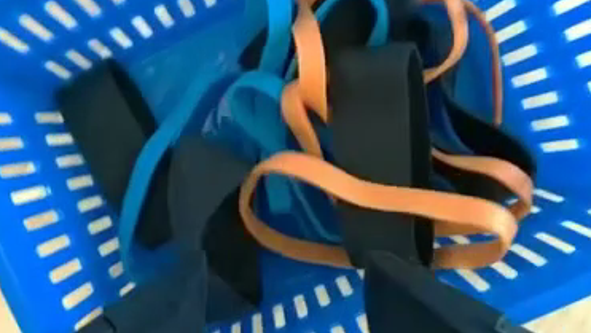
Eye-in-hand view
Camera distance of the blue tray at <8, 147>?
1. 12 centimetres
2. 92 centimetres
3. 24 centimetres
4. 47 centimetres
1.
I'd like the distance from the camera to the spot at <544, 0>.
1. 14 centimetres
2. 8 centimetres
1.
Could you estimate how far the spot at <488, 105> is from the camera?
1. 8 centimetres
2. 4 centimetres
3. 16 centimetres
4. 35 centimetres
3.
